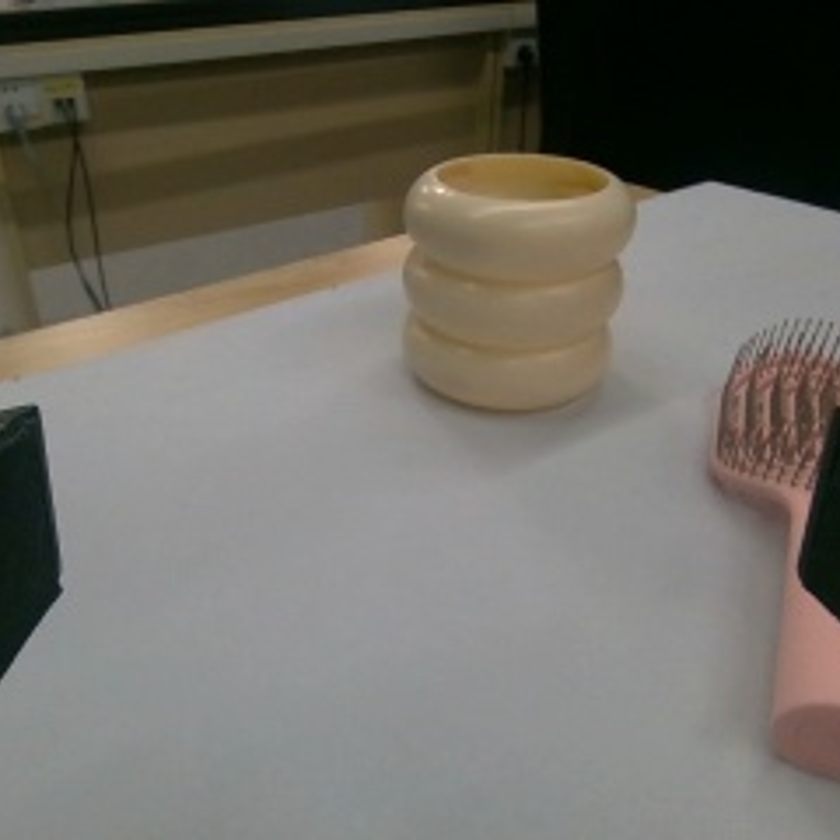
For my lab report, what is the width of the cream ribbed cup, in m?
~0.097 meters
Which is farther from the spot the photo was taken from, the pink hairbrush or the cream ribbed cup?
The cream ribbed cup
